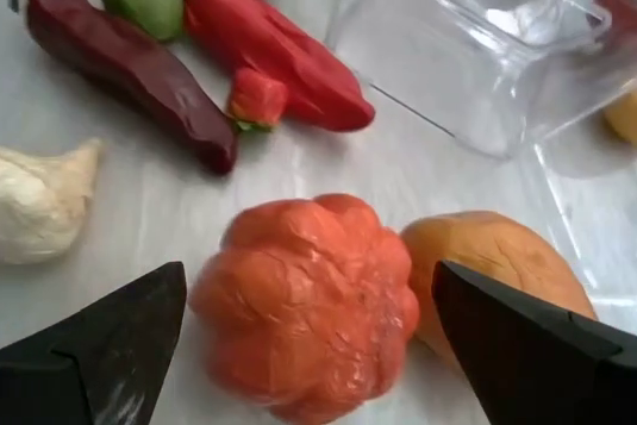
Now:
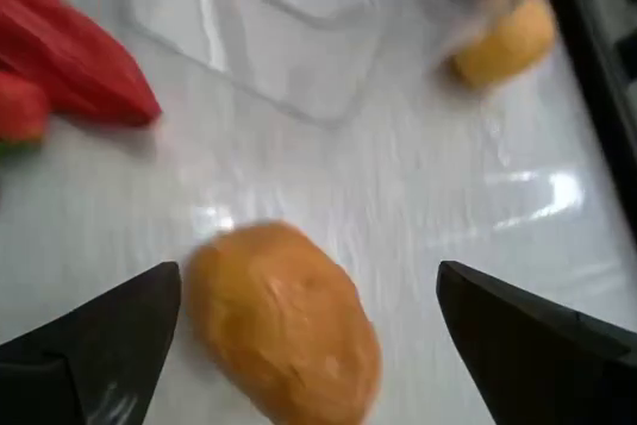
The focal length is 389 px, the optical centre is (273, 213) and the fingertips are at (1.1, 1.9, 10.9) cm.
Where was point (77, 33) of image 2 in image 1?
[313, 55]
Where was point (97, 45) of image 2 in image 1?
[328, 65]
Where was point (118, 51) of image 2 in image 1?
[344, 71]
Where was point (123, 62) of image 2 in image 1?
[348, 78]
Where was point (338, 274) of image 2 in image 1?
[556, 258]
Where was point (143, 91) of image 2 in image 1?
[363, 100]
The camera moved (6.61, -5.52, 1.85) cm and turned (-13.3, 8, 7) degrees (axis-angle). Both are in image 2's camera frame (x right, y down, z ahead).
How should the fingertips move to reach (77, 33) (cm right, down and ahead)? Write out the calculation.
In image 1: (313, 55)
Lens distortion: small
With the camera's turn undone = (313, 55) rotated by (13.3, -8, -7) degrees = (232, -64)
Parallax in x = 232 - 77 = 155 px
Pixels from centre = 232 - 273 = -41 px
Depth = (focal length × move right - pixels from centre × move ahead) / parallax = (389 × 6.61 - (-41) × 1.85) / 155 = (2571.29 - (-75.85)) / 155 = 2647.14 / 155 = 17.1 cm
Right of the camera = (x - centre x) × depth / focal length = (77 - 273) × 17.1 / 389 = -8.6 cm
Down from the camera = (y - centre y) × depth / focal length = (33 - 213) × 17.1 / 389 = -7.9 cm
Offset = (right, down, depth) - fingertips = (-8.6, -7.9, 17.1) - (1.1, 1.9, 10.9) = (-9.7, -9.8, 6.2) cm
Between the fingers? no
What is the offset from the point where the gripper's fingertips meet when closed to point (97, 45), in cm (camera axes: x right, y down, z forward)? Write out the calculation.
In image 1: (328, 65)
Lens distortion: small
With the camera's turn undone = (328, 65) rotated by (13.3, -8, -7) degrees = (250, -52)
Parallax in x = 250 - 97 = 153 px
Pixels from centre = 250 - 273 = -23 px
Depth = (focal length × move right - pixels from centre × move ahead) / parallax = (389 × 6.61 - (-23) × 1.85) / 153 = (2571.29 - (-42.55)) / 153 = 2613.84 / 153 = 17.1 cm
Right of the camera ≈ -7.9 cm
Down from the camera ≈ -7.5 cm
Offset = (right, down, depth) - fingertips = (-7.9, -7.5, 17.1) - (1.1, 1.9, 10.9) = (-9.0, -9.4, 6.2) cm
Between the fingers? no
